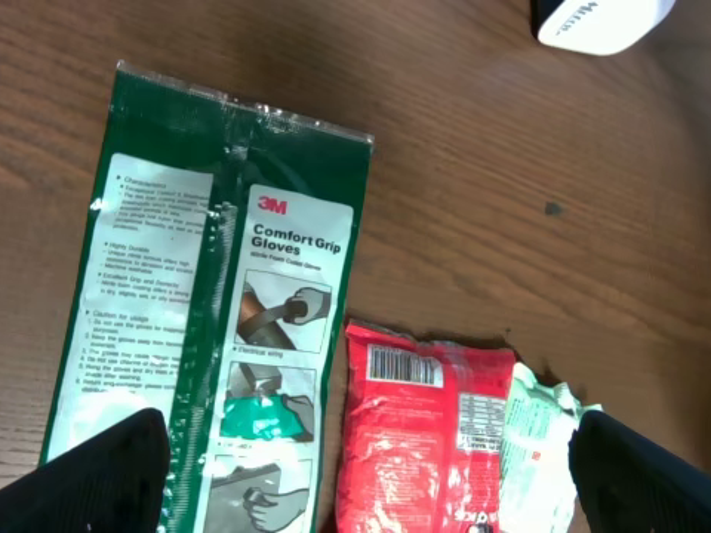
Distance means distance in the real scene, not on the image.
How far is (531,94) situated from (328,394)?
0.853 ft

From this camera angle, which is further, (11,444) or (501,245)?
(501,245)

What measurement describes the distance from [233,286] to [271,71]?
131 millimetres

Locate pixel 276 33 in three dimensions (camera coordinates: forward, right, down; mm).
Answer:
(288, -47, -139)

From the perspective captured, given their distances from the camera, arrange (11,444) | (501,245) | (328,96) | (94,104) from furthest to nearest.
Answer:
(501,245) → (328,96) → (94,104) → (11,444)

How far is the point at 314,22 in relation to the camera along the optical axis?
0.297 metres

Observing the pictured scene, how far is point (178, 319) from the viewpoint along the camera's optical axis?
0.241m

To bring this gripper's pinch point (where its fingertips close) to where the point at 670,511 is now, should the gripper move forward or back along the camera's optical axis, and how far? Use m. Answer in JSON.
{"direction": "back", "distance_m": 0.031}

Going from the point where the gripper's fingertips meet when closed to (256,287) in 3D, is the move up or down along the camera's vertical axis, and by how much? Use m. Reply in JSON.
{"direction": "up", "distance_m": 0.023}

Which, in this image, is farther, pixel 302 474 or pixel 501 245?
pixel 501 245

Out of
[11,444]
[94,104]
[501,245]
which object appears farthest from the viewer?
[501,245]

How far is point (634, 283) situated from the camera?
37.1 cm

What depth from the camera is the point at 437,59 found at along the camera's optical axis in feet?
1.072

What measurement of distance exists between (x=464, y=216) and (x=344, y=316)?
0.353 feet

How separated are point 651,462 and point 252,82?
271 millimetres

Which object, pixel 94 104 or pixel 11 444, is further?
pixel 94 104

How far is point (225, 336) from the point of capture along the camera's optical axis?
0.807 ft

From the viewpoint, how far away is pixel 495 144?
336mm

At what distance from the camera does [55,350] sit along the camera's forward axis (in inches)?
9.18

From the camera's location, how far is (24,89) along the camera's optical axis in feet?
0.786

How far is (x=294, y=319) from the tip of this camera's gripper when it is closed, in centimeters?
16.8

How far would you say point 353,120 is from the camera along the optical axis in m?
0.300

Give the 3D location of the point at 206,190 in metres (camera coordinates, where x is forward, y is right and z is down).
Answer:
(0.251, -0.077, -0.040)

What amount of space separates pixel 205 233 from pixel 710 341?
412 millimetres

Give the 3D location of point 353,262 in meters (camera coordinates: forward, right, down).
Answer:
(0.291, -0.001, -0.002)

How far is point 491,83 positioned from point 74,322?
29.9cm

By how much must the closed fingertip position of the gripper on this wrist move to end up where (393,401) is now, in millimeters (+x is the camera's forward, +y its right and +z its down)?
(164, 19, 39)
